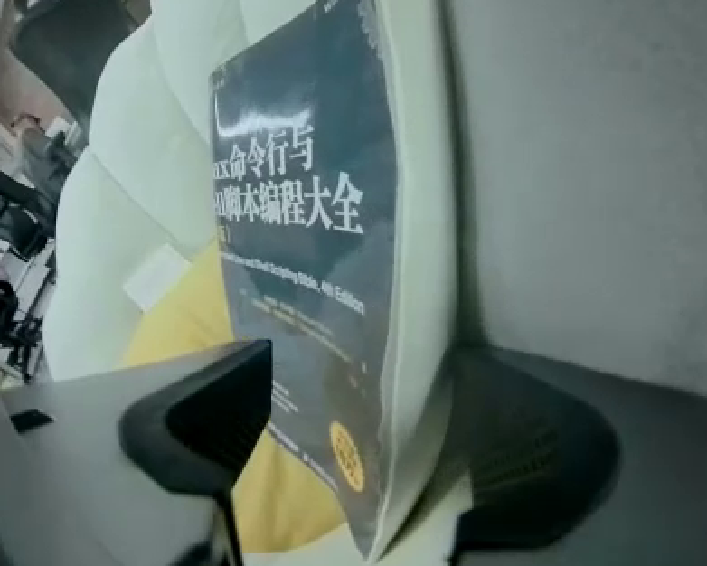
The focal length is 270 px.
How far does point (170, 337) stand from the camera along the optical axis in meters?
0.298

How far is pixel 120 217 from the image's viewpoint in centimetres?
33.4

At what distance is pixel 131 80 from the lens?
0.818 feet

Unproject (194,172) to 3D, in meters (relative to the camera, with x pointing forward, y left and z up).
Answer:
(0.312, 0.213, 0.136)

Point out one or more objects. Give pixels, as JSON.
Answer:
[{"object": "book", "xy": [306, 245]}]

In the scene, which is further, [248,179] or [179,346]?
[179,346]

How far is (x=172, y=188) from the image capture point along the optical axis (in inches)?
12.72

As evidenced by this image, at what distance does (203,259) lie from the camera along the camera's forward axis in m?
0.346

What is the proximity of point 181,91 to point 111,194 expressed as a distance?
0.208m

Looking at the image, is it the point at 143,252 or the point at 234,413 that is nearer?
the point at 234,413

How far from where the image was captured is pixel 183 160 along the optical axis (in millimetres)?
302

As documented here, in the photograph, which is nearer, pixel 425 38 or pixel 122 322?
pixel 425 38

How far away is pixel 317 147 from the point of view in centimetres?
8.6

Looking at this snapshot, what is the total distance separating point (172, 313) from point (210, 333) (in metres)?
0.078

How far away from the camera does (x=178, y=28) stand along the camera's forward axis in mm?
190

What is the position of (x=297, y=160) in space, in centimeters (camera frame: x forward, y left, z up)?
(9.3, 2.1, 4.5)

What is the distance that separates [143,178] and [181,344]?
0.239 meters

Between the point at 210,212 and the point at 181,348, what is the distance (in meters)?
0.178
